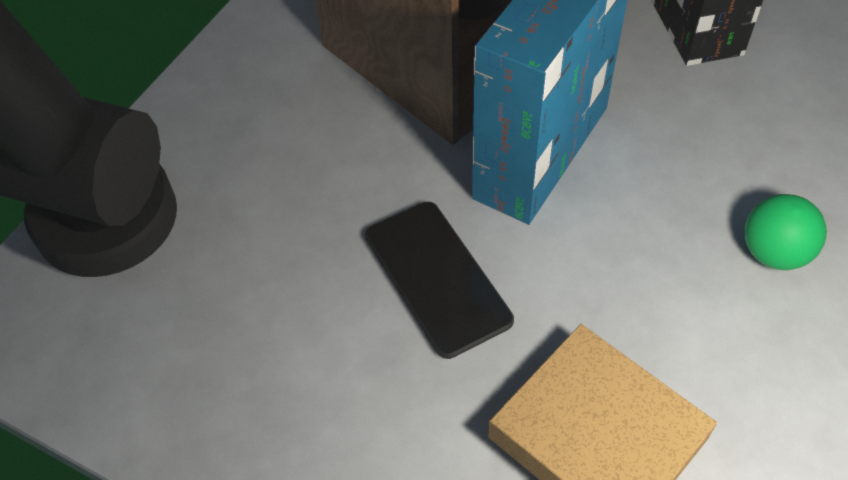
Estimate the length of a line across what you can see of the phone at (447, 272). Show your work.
Physical size ≈ 7.4 cm
Endpoints: (404, 299), (472, 257)
Apparent size = √((472 - 404)² + (299 - 257)²) = 80 px
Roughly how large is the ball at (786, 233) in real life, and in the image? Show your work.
Physical size ≈ 6.4 cm
Endpoints: (786, 194), (786, 269)
Apparent size = 269 - 194 = 75 px
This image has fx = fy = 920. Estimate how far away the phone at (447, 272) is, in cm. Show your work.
Distance = focal length · physical size / apparent size = 920 · 7.4 / 80 = 85.1 cm
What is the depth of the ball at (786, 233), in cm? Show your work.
Distance = focal length · physical size / apparent size = 920 · 6.4 / 75 = 78.5 cm
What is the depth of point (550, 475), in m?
0.697
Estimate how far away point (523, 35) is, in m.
0.722
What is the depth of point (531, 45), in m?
0.715
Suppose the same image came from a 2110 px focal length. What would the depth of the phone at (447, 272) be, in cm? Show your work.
Distance = focal length · physical size / apparent size = 2110 · 7.4 / 80 = 195.2 cm
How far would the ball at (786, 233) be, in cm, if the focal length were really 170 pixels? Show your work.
Distance = focal length · physical size / apparent size = 170 · 6.4 / 75 = 14.5 cm
